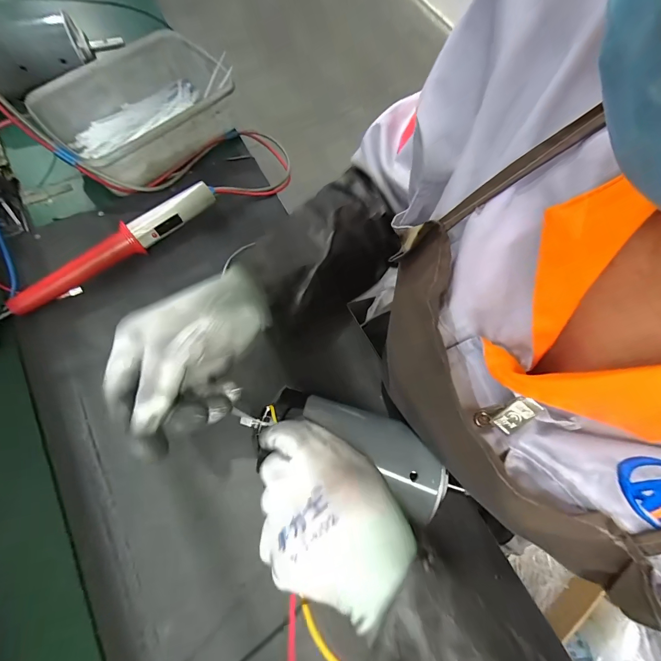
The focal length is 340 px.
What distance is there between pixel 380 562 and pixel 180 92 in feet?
2.084

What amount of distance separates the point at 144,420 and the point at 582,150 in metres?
0.281

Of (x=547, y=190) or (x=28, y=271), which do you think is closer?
(x=547, y=190)

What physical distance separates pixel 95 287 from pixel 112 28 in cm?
46.9

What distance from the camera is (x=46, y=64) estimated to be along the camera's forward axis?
0.463m

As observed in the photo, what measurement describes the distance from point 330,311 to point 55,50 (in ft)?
1.749

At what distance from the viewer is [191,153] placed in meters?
0.466

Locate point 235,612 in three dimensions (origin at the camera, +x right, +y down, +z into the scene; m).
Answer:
(-0.084, 0.248, 0.298)

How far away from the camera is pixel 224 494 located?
1.095 feet

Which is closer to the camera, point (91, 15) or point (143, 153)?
point (143, 153)

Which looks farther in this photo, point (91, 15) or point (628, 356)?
point (91, 15)

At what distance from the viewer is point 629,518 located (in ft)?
0.496

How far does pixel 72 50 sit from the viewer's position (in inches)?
18.30

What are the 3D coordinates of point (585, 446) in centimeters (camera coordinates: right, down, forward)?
(11.5, 5.2, 15.3)

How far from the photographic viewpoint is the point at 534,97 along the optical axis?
15.8 cm

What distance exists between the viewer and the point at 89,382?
0.351 metres

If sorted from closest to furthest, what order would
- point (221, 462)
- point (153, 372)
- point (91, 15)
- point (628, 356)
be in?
point (628, 356)
point (153, 372)
point (221, 462)
point (91, 15)

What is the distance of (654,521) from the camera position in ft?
0.474

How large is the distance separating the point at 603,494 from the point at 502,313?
0.096m

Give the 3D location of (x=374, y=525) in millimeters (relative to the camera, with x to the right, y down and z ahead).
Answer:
(27, 117, 204)

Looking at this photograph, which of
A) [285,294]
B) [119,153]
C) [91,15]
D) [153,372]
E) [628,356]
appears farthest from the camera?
[91,15]

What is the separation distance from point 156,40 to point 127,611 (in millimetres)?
668

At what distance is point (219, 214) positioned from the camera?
0.444 meters
